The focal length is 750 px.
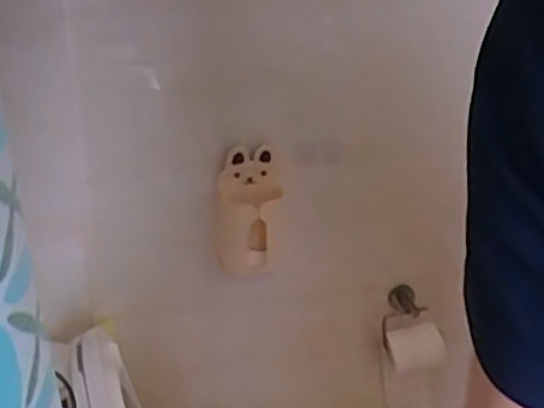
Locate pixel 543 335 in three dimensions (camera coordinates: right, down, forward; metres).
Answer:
(0.105, 0.051, 0.296)

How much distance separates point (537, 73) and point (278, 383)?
5.002 ft

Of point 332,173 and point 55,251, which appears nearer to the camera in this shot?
point 55,251

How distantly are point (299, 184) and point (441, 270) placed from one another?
1.472 ft

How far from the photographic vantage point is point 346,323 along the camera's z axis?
174.2 cm

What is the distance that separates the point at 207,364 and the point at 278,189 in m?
0.42

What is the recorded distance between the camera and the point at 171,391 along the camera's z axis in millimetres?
1566

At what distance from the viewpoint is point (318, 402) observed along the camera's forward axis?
5.839ft

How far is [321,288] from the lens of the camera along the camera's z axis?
1.67m

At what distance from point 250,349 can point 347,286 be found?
0.26 metres

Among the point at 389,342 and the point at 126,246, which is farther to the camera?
the point at 389,342

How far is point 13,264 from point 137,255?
1.28 meters

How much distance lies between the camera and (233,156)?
146.0cm

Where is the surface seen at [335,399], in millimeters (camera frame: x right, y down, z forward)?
(151, 462, 1791)

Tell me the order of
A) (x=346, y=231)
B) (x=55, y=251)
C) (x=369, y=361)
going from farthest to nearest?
(x=369, y=361) > (x=346, y=231) > (x=55, y=251)

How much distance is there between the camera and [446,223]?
1.69 m

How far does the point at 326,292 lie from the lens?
66.11 inches

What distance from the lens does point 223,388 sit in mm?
1651

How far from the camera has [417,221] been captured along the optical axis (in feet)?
5.33

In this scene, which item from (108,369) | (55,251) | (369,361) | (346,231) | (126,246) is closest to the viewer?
(108,369)

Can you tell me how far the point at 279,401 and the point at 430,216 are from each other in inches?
21.38

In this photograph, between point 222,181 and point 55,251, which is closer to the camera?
point 55,251

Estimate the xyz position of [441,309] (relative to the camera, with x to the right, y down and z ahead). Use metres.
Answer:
(0.387, 0.241, 1.739)
